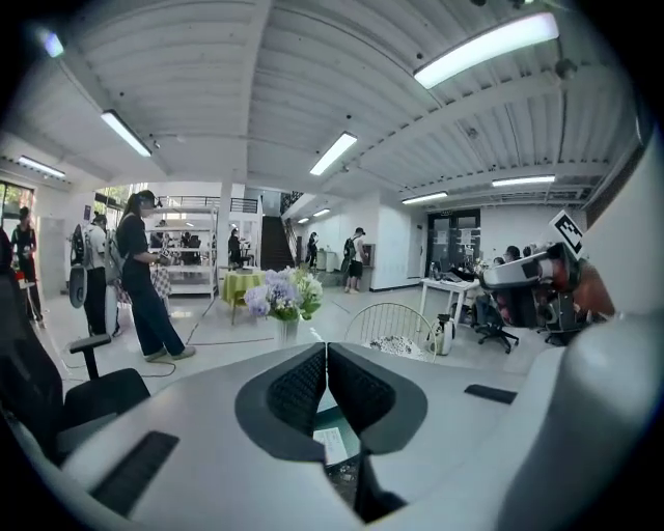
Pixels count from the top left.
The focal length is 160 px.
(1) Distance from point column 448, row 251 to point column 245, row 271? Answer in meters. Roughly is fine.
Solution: 5.7
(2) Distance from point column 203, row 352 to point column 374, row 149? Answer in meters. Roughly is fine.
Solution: 3.7
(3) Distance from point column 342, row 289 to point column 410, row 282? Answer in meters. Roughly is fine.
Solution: 2.4
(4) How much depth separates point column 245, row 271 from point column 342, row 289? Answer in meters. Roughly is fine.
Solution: 2.3
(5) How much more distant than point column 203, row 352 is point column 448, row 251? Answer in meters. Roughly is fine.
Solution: 3.1
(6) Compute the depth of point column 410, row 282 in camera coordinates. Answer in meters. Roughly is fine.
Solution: 4.8
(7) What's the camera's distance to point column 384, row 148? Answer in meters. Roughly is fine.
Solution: 2.1
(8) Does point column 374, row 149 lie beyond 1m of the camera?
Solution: yes
